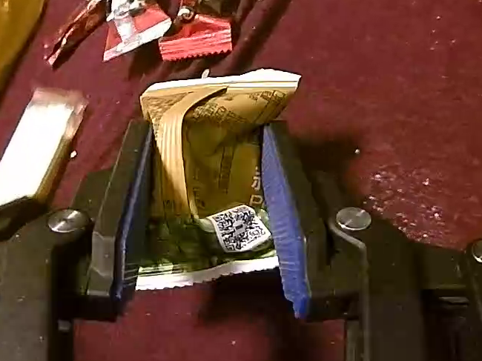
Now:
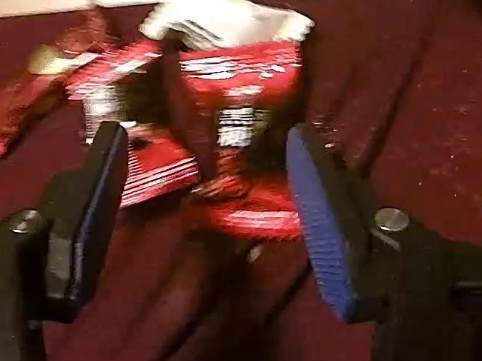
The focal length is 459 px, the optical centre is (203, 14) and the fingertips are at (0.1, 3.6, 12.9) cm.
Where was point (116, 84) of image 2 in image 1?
out of view
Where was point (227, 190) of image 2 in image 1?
[182, 18]
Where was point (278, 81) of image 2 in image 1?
out of view
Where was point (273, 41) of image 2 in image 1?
out of view
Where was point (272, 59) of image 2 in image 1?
out of view
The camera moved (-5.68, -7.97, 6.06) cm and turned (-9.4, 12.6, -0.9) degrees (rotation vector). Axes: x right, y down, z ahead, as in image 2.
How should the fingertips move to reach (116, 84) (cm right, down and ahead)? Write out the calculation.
Same point in image 1: out of view, so can't triangulate
Estimated depth ~ 15.7 cm
Right of the camera = (x - centre x) * depth / focal length = (116 - 203) * 15.7 / 459 = -3.0 cm
Down from the camera = (y - centre y) * depth / focal length = (84 - 14) * 15.7 / 459 = 2.4 cm
Offset = (right, down, depth) - fingertips = (-3.0, 2.4, 15.7) - (0.1, 3.6, 12.9) = (-3.1, -1.2, 2.8) cm
Would closing now pinch that exact spot? no
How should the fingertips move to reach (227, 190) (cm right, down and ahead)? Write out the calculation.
Same point in image 1: (182, 18)
Lens distortion: small
Without the rotation = (182, 18) rotated by (9.4, -12.6, 0.9) degrees = (78, -61)
Parallax in y = -61 - 190 = -251 px
Pixels from centre = -61 - 14 = -75 px
Depth = (focal length * move down - pixels from centre * move ahead) / parallax = (459 * (-7.97) - (-75) * 6.06) / (-251) = (-3658.23 - (-454.5)) / (-251) = -3203.73 / (-251) = 12.8 cm
Right of the camera ~ 0.7 cm
Down from the camera ~ 5.2 cm
Offset = (right, down, depth) - fingertips = (0.7, 5.2, 12.8) - (0.1, 3.6, 12.9) = (0.6, 1.6, -0.1) cm
Would closing now pinch that exact spot? maybe
